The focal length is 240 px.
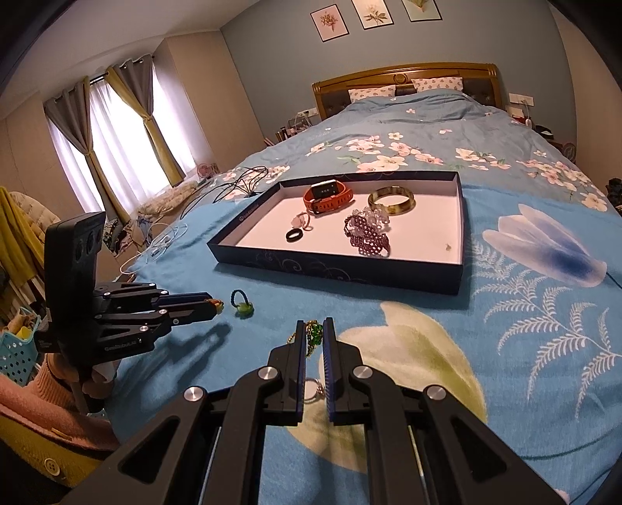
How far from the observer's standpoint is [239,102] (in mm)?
2294

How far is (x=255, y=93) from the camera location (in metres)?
2.299

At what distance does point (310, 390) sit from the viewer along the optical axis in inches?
5.74

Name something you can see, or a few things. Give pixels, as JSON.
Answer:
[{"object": "green stone", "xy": [314, 335]}]

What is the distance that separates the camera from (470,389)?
107 mm

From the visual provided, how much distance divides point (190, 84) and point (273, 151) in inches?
69.57

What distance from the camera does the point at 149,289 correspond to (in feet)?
0.666

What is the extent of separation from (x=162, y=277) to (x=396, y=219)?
366mm

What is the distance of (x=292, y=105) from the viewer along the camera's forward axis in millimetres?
2245

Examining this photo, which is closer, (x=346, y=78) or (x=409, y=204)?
(x=409, y=204)

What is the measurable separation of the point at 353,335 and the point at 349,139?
2.792ft

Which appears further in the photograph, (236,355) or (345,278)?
(345,278)

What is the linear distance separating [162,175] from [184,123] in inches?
25.76

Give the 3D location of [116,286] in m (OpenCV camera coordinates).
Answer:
(-0.199, 0.018, 0.182)

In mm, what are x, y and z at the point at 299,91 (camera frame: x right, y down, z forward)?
(-141, -1945, 2088)

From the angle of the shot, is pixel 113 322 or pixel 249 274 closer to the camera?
pixel 113 322

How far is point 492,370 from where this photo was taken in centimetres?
10.9

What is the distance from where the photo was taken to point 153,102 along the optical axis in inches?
66.66
